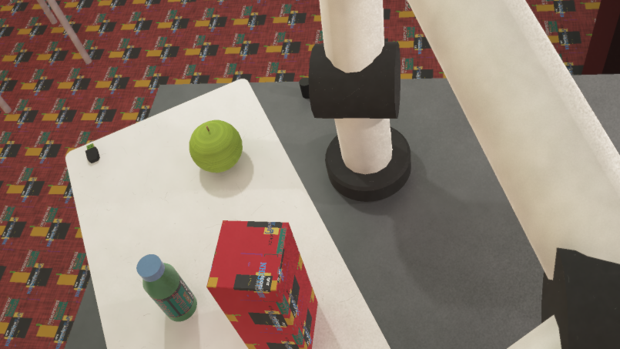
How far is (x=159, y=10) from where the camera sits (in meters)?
2.740

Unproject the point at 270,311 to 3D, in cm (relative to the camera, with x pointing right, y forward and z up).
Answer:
(-4.0, 63.4, -14.1)

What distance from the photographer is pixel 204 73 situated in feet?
8.038

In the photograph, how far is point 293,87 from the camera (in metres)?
1.026

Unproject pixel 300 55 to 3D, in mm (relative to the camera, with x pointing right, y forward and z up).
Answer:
(-36, 2421, 469)

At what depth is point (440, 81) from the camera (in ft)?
3.218

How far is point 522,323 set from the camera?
28.96 inches

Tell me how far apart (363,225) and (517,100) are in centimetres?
48.2

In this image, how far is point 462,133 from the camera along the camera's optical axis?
35.97 inches

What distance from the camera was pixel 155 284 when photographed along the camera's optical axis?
0.733 metres

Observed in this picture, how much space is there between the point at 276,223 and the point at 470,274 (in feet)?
0.954

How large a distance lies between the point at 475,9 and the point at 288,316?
36.6 cm

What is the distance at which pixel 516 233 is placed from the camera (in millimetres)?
805

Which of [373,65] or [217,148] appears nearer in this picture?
[373,65]

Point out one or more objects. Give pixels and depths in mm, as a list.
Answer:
- bottle (166, 288): 741 mm
- plug (92, 153): 995 mm
- box (264, 289): 592 mm
- cap (304, 87): 985 mm

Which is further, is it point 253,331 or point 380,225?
point 380,225

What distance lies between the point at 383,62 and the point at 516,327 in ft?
1.146

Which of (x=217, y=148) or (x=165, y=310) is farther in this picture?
(x=217, y=148)
